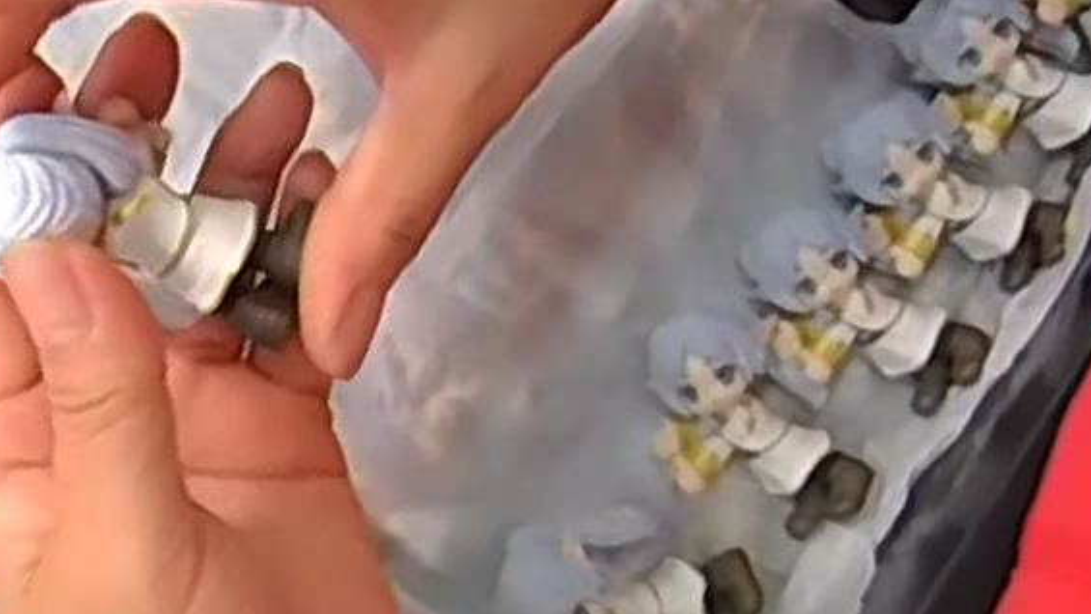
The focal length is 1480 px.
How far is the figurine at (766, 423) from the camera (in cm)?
37.1
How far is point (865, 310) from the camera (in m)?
0.359
